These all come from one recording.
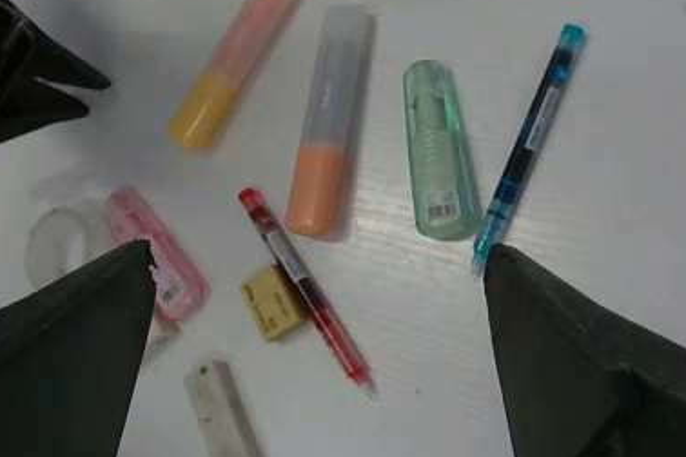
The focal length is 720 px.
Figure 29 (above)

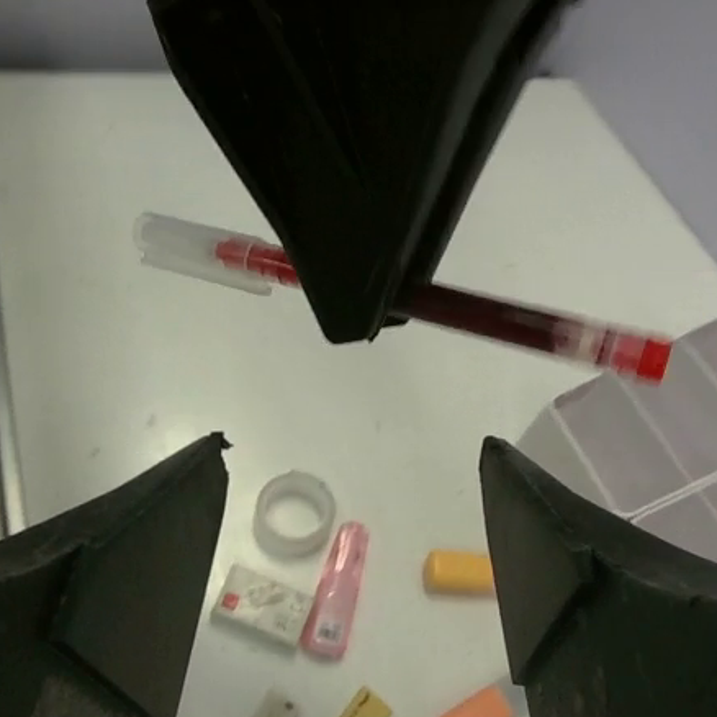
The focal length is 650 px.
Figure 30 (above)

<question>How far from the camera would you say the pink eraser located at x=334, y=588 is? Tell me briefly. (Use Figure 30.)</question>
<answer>Somewhere near 394 mm.</answer>
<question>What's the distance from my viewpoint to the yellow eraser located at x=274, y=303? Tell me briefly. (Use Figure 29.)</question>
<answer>That's 345 mm.</answer>
